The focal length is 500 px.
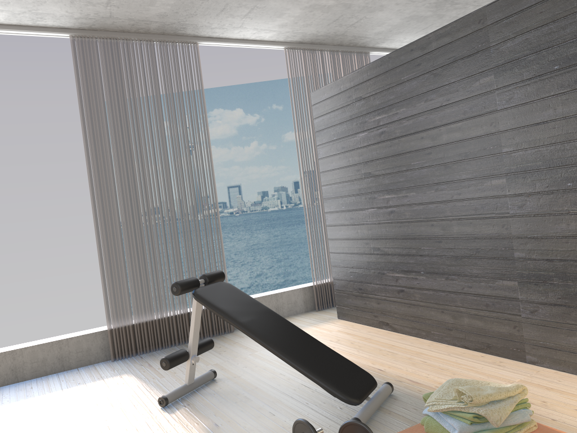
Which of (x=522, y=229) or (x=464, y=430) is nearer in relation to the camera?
(x=464, y=430)

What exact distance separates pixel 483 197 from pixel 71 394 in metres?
3.05

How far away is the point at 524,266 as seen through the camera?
2.92 metres

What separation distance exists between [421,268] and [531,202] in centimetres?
103

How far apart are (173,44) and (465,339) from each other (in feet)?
11.4

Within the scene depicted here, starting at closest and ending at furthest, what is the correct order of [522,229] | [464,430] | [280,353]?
[464,430]
[280,353]
[522,229]

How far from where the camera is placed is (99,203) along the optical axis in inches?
166

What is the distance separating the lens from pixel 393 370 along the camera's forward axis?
10.4 feet

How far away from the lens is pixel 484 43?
299 cm

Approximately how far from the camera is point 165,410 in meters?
2.94

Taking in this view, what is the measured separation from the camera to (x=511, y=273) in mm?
3009

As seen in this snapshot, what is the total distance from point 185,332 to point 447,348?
2.27 meters

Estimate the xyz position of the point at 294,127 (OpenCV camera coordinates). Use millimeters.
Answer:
(66, -910, 5122)

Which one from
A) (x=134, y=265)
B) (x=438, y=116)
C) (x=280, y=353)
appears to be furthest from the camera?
(x=134, y=265)

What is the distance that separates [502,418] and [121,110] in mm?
3657

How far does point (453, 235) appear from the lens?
11.0 ft

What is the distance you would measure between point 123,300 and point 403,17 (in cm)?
365

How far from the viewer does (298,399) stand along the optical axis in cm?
287

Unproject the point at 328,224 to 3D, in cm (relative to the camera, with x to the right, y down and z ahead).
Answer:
(37, 8, 468)

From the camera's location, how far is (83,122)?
13.6 feet

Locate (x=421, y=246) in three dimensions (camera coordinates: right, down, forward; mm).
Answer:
(971, 216, 3642)

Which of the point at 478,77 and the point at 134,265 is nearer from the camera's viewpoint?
the point at 478,77

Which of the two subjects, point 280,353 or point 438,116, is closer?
point 280,353
